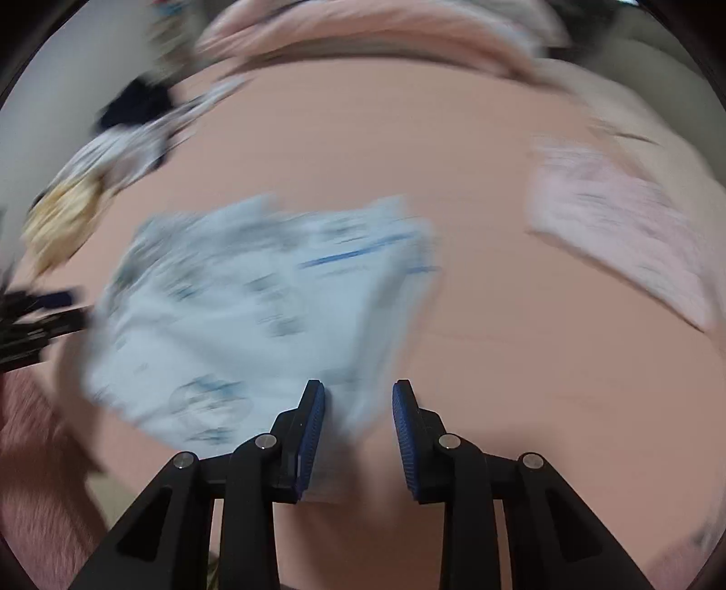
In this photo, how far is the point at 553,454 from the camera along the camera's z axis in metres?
0.118

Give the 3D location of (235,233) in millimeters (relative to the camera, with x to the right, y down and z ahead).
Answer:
(-94, -61, 186)

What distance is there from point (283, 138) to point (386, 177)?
15.1 centimetres

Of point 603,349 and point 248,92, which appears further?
point 248,92

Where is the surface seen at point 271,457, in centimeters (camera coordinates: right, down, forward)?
(-2.7, 4.2, 7.4)

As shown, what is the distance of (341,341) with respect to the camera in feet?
0.487

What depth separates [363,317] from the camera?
0.153m

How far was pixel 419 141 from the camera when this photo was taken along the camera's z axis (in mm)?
245

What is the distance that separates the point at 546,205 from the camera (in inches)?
7.36

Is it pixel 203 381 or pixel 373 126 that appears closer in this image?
pixel 203 381

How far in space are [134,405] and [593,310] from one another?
327mm

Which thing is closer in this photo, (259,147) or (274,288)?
(274,288)

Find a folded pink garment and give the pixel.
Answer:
[622,226]

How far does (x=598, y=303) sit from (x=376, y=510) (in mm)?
203

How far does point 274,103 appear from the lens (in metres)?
0.335

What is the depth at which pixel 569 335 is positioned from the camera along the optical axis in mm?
147

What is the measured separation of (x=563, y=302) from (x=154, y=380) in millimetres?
279

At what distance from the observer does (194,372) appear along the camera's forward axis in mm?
145
